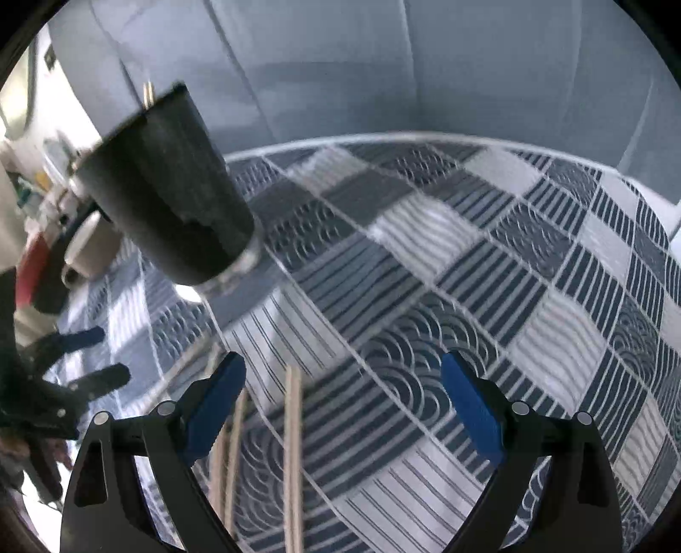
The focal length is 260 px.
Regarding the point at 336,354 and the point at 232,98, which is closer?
the point at 336,354

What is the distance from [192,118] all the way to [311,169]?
17.4 centimetres

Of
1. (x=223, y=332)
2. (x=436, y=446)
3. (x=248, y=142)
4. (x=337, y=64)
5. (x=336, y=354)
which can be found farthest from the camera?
(x=248, y=142)

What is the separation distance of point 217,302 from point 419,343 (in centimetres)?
17.0

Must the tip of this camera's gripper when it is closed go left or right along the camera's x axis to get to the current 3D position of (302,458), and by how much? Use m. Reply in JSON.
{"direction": "left", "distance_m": 0.024}

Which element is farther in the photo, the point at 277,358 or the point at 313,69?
the point at 313,69

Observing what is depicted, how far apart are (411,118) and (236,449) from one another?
37.9 centimetres

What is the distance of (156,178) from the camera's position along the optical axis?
12.9 centimetres

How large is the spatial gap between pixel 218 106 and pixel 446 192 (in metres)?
0.323

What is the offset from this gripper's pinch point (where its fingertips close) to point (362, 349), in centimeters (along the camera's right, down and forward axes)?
(1.4, 0.8, 4.1)

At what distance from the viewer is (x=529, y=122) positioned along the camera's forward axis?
0.714 ft

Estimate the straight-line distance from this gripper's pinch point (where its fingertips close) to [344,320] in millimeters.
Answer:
56

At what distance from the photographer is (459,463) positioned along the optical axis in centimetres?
11.7

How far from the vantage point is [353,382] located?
0.524 ft

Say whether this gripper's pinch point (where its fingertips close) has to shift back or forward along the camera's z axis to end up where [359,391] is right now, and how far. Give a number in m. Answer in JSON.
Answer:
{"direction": "forward", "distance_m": 0.026}

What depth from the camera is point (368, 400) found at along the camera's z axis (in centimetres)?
15.2

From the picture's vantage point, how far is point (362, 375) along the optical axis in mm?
161

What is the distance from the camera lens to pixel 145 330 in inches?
8.52

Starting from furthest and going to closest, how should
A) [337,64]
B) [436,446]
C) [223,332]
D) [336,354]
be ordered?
[337,64] > [223,332] > [336,354] > [436,446]

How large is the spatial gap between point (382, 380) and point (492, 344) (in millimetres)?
79

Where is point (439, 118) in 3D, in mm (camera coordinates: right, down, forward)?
(124, -203, 260)

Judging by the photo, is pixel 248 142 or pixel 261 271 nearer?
pixel 261 271

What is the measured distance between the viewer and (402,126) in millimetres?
283

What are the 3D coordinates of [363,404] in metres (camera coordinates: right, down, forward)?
(0.015, 0.075, 0.151)

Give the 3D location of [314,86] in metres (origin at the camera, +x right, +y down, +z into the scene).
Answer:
(-0.030, -0.238, 0.252)

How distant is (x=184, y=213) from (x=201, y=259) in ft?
0.150

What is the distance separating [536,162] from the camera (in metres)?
0.234
